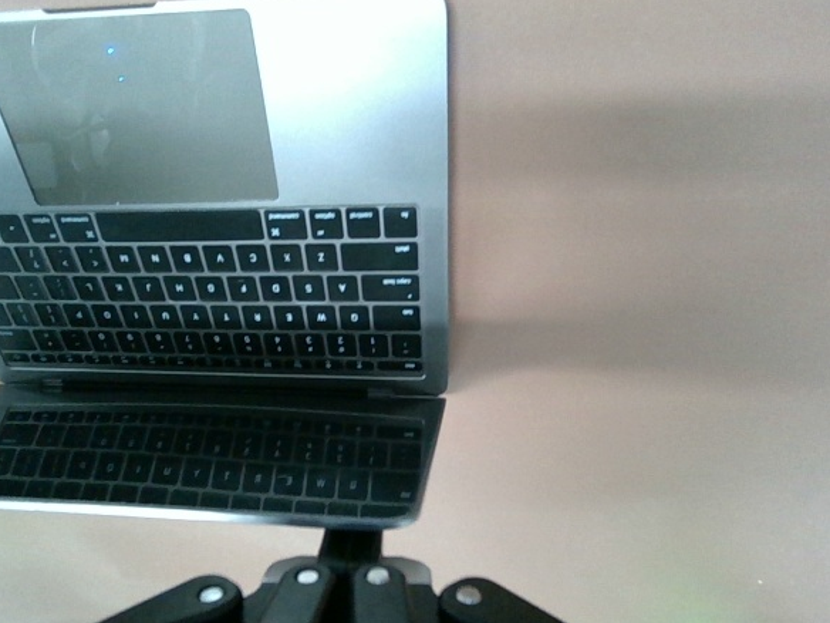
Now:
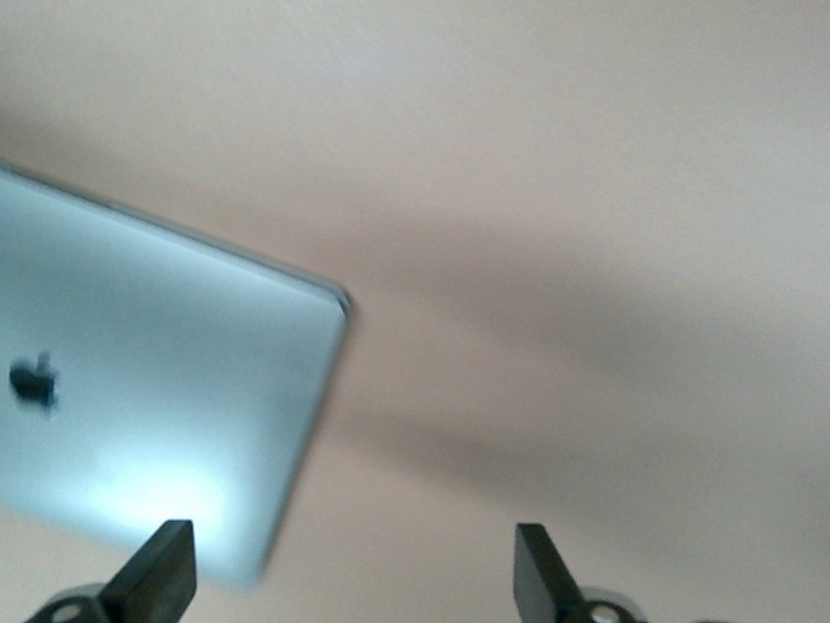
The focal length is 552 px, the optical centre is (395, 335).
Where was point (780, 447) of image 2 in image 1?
out of view
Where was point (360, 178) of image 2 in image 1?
out of view
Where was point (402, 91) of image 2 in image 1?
out of view
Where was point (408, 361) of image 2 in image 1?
[541, 56]
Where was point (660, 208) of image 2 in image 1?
out of view
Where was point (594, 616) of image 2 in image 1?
on the gripper
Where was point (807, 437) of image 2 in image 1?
out of view
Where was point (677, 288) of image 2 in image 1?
out of view
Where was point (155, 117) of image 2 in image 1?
out of view
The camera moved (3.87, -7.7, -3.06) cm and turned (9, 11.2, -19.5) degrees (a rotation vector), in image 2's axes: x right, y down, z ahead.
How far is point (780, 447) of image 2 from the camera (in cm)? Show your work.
In image 1: out of view, so can't triangulate
Depth: about 29.5 cm
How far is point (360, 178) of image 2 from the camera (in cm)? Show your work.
In image 1: out of view, so can't triangulate
Depth: about 26.3 cm
